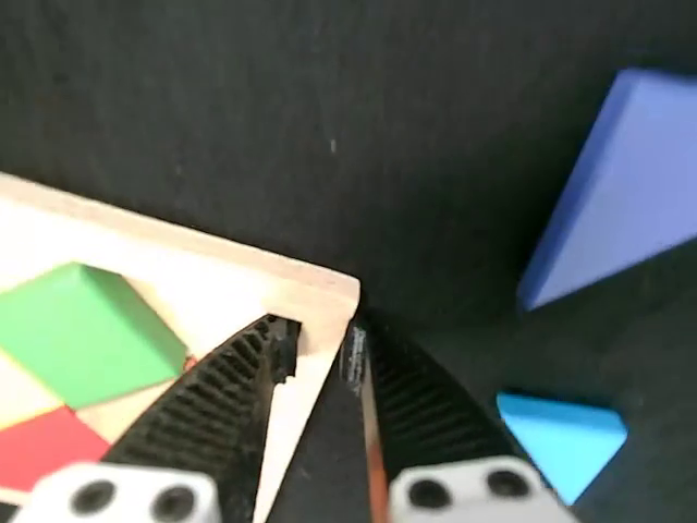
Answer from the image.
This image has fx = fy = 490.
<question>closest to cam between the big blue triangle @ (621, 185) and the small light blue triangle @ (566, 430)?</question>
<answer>The big blue triangle is in front.</answer>
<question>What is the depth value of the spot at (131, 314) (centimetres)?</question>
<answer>Looks like 11.9 cm.</answer>
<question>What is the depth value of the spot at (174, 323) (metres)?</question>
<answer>Roughly 0.129 m.</answer>
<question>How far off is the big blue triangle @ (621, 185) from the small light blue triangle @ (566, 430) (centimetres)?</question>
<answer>The distance is about 7.2 cm.</answer>
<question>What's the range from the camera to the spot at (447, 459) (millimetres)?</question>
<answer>It's 84 mm away.</answer>
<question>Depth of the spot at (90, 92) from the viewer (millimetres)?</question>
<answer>Its depth is about 93 mm.</answer>
